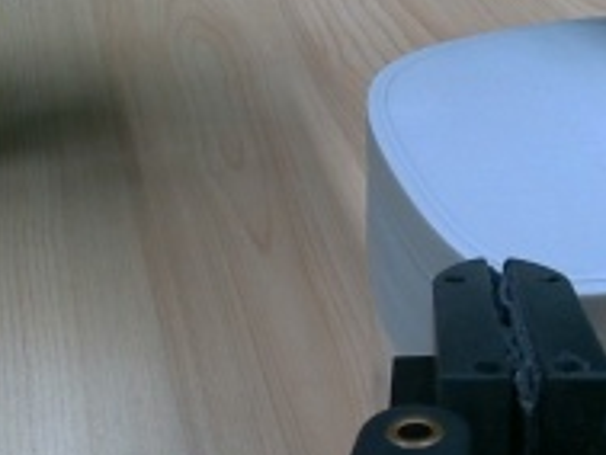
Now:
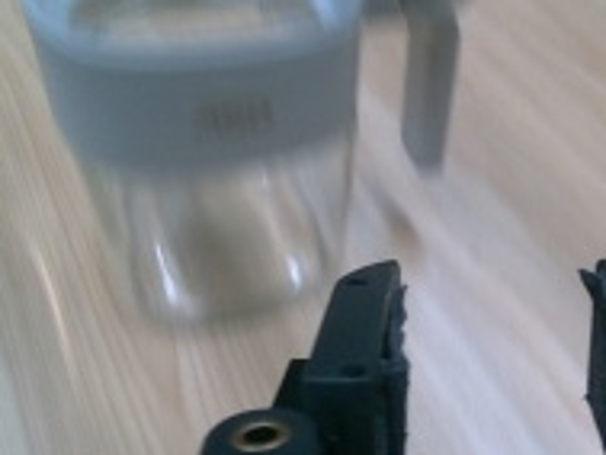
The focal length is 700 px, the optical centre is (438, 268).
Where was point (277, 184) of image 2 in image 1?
hidden
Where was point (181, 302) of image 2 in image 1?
out of view
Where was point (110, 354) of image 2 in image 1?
out of view
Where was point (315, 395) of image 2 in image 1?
on the gripper
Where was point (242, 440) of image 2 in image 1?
on the gripper
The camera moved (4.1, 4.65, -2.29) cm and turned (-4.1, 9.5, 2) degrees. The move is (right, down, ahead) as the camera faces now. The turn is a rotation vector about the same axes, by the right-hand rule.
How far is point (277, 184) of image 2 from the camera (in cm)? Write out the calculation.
In image 1: hidden, so can't triangulate
Depth ≈ 26.0 cm
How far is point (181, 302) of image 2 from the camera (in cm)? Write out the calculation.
In image 1: out of view, so can't triangulate
Depth ≈ 22.2 cm
